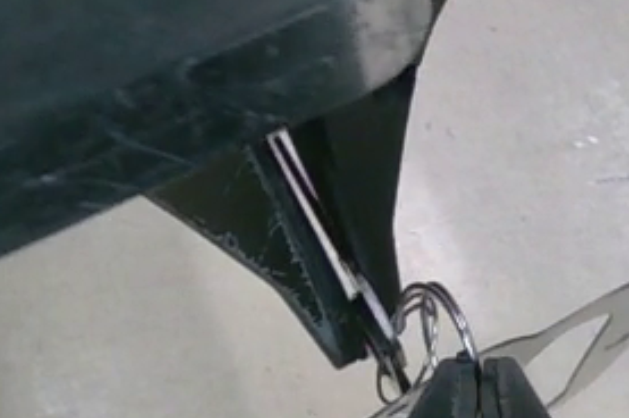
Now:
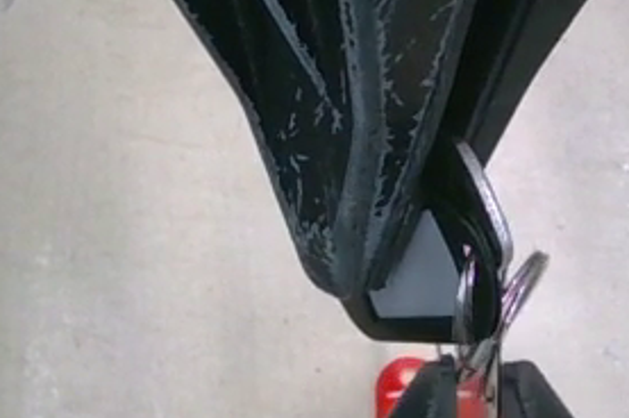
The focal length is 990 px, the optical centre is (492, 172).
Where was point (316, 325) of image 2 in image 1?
[299, 367]
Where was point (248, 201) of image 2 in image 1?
[207, 255]
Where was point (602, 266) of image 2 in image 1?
[574, 250]
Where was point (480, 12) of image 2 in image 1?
moved
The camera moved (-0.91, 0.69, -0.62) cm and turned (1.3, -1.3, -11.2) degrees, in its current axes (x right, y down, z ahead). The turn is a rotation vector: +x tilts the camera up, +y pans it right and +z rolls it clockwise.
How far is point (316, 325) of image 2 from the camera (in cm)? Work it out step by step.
In image 1: (299, 367)
Lens distortion: small
Corrected for the turn = (299, 367) rotated by (-1.3, 1.3, 11.2) degrees = (285, 350)
Parallax in x = 285 - 316 = -31 px
Pixels from centre = 285 - 492 = -207 px
Depth = (focal length * move right - pixels from centre * move ahead) / parallax = (990 * (-0.91) - (-207) * (-0.62)) / (-31) = (-900.9 - 128.34) / (-31) = -1029.24 / (-31) = 33.2 cm
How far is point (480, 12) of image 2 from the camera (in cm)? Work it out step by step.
In image 1: it moved, so can't triangulate
Estimated depth: about 10.3 cm
